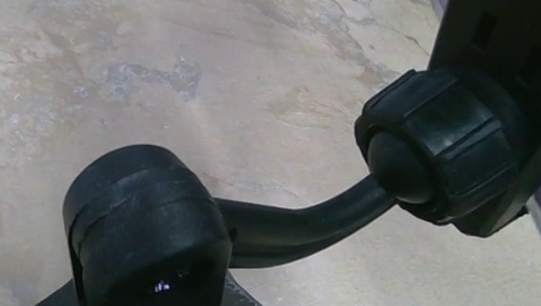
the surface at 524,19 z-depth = 3.2in.
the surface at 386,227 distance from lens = 10.9in.
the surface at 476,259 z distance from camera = 11.0in.
